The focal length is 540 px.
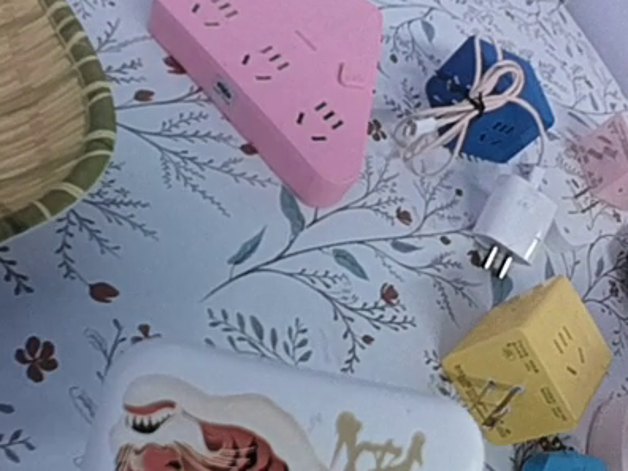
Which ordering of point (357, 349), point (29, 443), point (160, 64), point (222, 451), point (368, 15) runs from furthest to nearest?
point (368, 15) > point (160, 64) > point (357, 349) > point (29, 443) > point (222, 451)

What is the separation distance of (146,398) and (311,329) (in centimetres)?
18.4

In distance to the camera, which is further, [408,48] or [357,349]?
[408,48]

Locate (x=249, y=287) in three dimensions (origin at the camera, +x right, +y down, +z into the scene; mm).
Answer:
(-29, 24, 242)

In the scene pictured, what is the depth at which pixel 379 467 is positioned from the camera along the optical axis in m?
0.07

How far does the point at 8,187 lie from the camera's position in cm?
18.7

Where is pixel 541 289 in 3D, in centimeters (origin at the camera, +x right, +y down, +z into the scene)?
(12.0, 2.7, 26.6)

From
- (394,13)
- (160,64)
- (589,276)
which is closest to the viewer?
(160,64)

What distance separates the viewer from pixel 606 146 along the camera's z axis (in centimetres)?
42.2

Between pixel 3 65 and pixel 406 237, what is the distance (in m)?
0.23

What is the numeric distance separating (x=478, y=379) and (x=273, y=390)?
0.708 ft

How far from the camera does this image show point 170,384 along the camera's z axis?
68 millimetres

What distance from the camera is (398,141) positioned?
1.110ft

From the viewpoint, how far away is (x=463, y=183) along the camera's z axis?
0.35 metres

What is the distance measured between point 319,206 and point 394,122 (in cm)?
10.2

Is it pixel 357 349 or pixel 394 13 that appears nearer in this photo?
pixel 357 349

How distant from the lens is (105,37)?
269mm

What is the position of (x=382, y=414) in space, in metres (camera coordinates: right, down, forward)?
(0.010, 0.024, 0.070)

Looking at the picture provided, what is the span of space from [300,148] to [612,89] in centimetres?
55.1

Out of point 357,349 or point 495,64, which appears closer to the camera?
point 357,349

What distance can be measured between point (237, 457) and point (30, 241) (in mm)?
175

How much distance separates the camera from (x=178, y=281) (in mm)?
227

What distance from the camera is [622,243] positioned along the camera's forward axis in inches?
17.23
